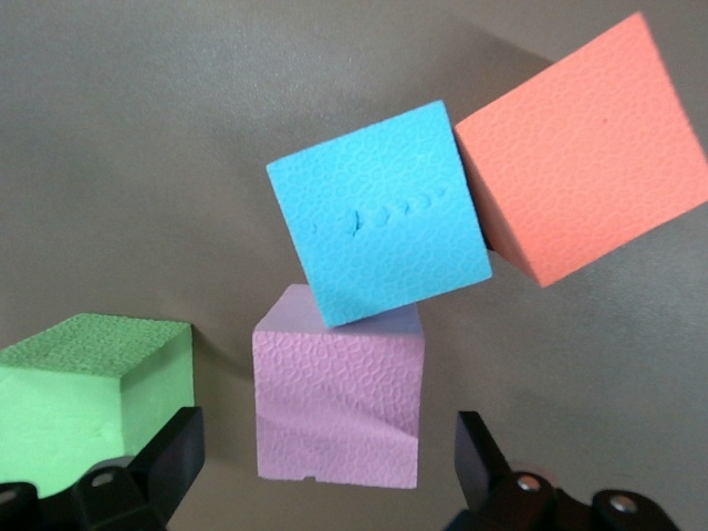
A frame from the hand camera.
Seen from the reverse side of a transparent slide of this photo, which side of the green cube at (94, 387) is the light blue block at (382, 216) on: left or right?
left
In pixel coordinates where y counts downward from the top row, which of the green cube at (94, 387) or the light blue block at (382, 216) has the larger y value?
the green cube
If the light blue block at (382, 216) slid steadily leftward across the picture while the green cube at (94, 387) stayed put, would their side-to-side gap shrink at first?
yes
